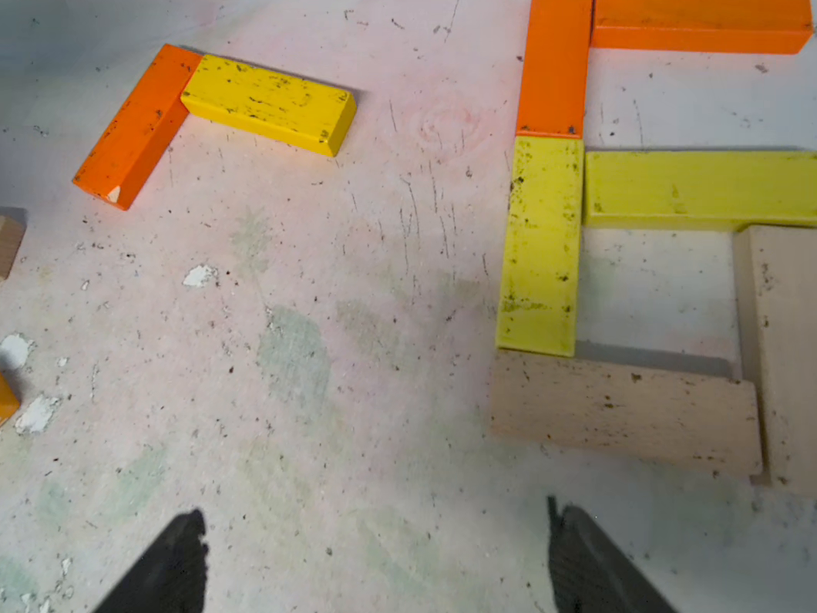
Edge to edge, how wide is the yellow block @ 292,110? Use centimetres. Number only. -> 3.2
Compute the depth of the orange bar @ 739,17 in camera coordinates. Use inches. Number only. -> 9.3
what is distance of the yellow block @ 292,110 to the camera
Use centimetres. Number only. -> 26.1
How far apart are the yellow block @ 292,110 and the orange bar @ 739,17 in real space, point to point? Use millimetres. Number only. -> 210
